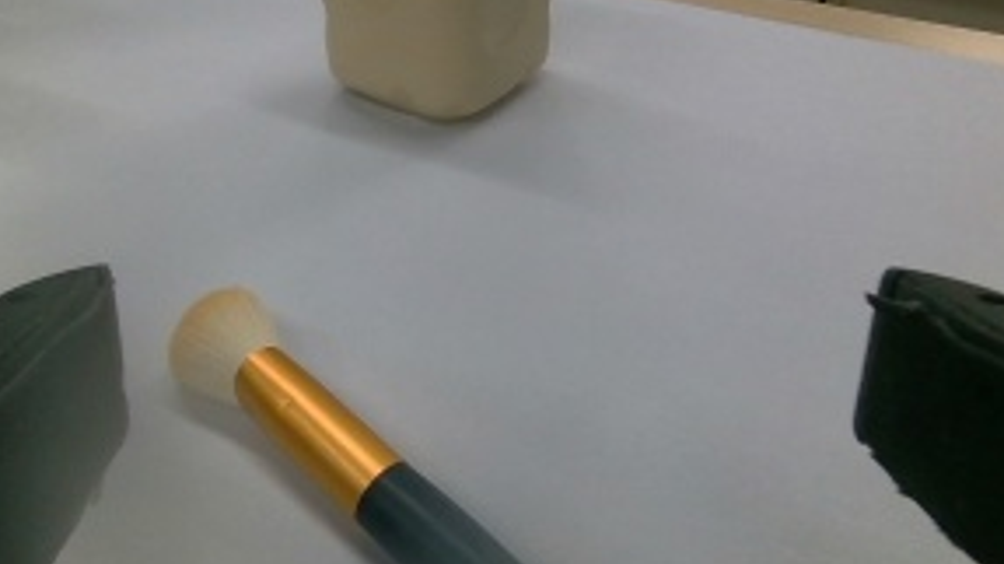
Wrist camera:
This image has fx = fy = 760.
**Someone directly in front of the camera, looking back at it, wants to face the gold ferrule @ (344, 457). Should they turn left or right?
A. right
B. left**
A

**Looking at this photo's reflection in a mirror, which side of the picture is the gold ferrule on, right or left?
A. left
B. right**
B

